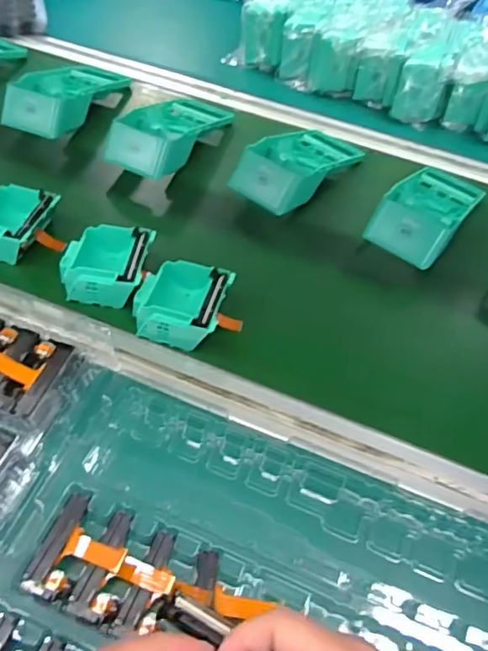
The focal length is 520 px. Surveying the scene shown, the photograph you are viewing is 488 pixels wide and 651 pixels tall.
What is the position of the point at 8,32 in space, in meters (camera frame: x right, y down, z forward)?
(-0.365, -0.455, 0.810)

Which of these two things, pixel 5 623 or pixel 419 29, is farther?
pixel 419 29

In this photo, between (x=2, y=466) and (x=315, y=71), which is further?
(x=315, y=71)

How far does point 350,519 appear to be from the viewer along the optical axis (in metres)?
0.39

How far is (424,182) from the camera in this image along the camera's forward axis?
0.64 meters

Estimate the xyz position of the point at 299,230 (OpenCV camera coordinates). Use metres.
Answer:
(0.064, -0.109, 0.603)

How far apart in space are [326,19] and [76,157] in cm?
41.0

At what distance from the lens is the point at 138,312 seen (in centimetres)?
46.8

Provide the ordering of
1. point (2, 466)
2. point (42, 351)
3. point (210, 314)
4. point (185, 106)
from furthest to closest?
1. point (185, 106)
2. point (210, 314)
3. point (42, 351)
4. point (2, 466)

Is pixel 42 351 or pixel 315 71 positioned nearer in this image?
pixel 42 351

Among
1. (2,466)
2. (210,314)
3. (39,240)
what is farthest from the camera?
(39,240)

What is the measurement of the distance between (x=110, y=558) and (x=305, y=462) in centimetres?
15.3

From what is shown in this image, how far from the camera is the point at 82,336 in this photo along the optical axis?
0.43 metres

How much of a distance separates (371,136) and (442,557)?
0.55 meters

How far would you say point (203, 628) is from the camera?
277mm

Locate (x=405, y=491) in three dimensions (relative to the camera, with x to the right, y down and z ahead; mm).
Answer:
(119, 123, 385)

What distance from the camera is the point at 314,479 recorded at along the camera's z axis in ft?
1.29

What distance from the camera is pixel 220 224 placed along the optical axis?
0.59 m

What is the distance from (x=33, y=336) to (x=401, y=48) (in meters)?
0.62

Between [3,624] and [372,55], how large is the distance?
2.478 feet

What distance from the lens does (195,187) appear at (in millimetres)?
628

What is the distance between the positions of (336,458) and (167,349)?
0.18m

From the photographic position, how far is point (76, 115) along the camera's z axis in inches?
25.98
